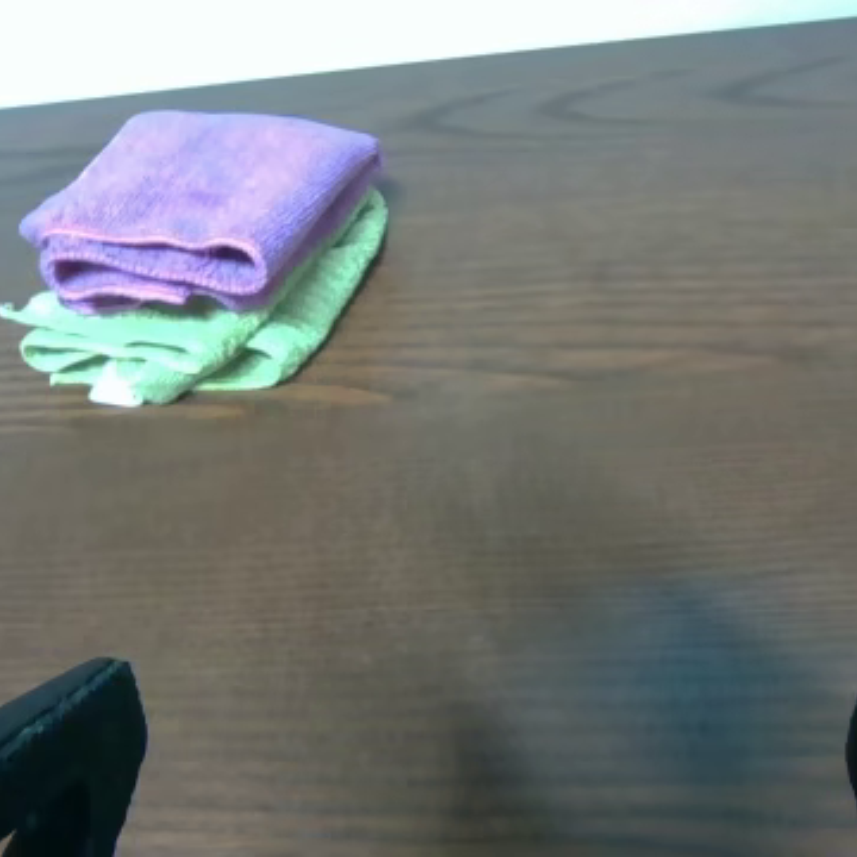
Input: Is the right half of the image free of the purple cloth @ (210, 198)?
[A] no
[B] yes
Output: [B]
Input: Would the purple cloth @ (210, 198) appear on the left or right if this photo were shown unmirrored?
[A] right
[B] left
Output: [B]
